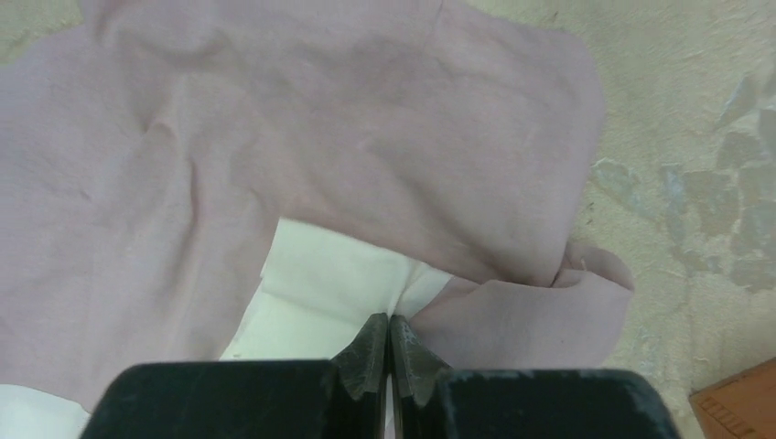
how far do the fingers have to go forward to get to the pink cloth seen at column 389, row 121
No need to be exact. The pink cloth seen at column 389, row 121 is 0.06m ahead.
